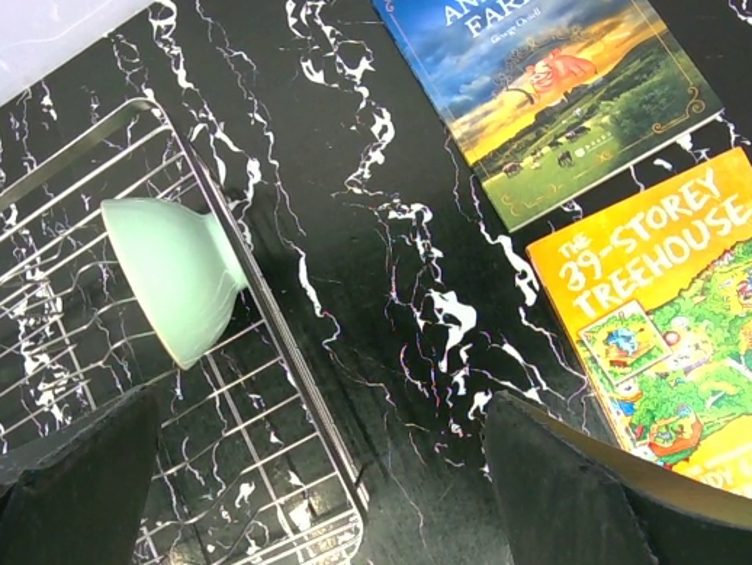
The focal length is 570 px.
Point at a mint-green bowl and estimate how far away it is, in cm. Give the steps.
Location: (176, 275)
Opposite edges: (147, 197), (217, 341)
Apparent size = √((217 − 147)² + (341 − 197)²) = 160 px
True size ≈ 9.8 cm
Depth = focal length × true size ÷ apparent size = 570 × 9.8 ÷ 160 = 34.9 cm
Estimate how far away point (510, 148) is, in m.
0.386
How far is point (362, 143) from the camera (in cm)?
42.6
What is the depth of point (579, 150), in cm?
37.2
